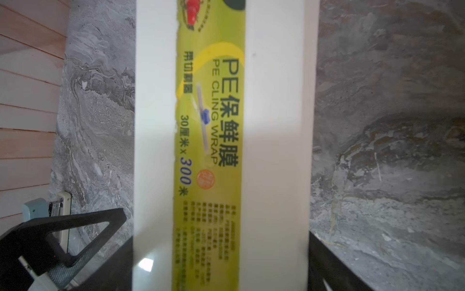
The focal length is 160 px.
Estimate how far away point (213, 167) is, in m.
0.066
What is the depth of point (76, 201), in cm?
36.4
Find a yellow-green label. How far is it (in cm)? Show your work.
Pixel: (212, 20)
Edge pixels: (175, 144), (241, 146)
Size in pixels = sqrt((241 - 175)**2 + (146 - 144)**2) = 66 px
True size ~ 2.7 cm
Distance = focal length * true size / size in pixels = 160 * 2.7 / 66 = 6.5 cm
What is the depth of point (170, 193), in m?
0.068
